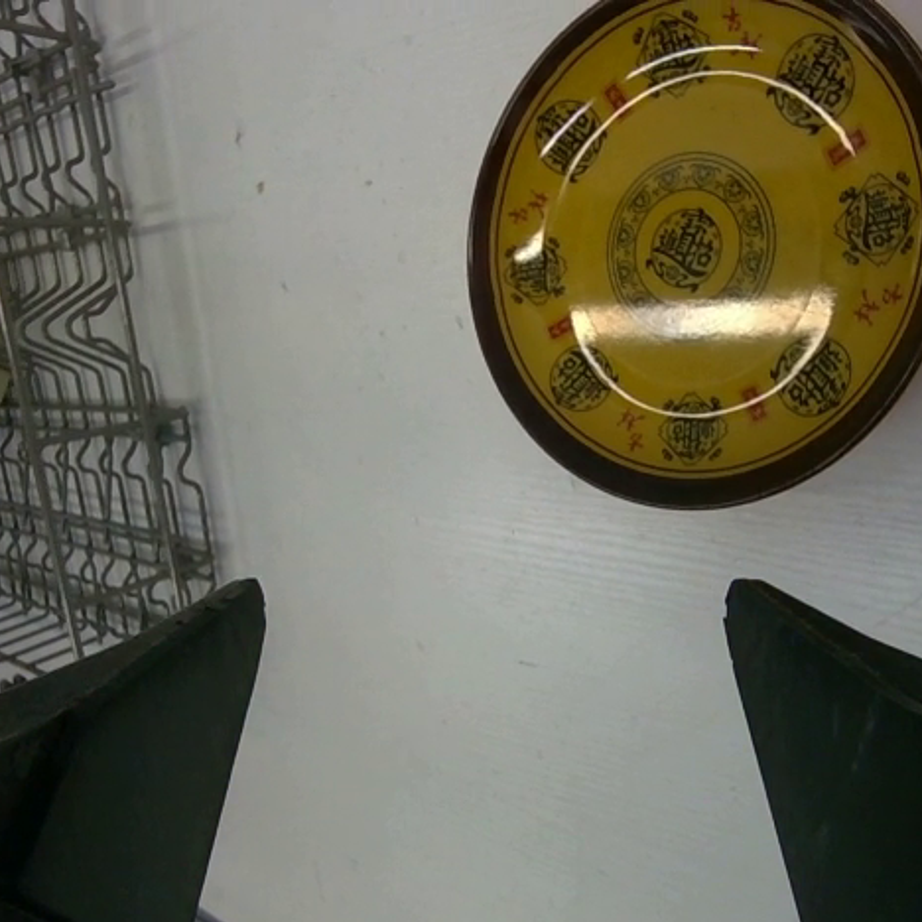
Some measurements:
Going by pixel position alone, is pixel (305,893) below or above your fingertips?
below
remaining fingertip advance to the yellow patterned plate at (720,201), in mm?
123
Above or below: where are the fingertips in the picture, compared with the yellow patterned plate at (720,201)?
below
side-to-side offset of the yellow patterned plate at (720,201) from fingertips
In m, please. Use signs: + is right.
+0.066
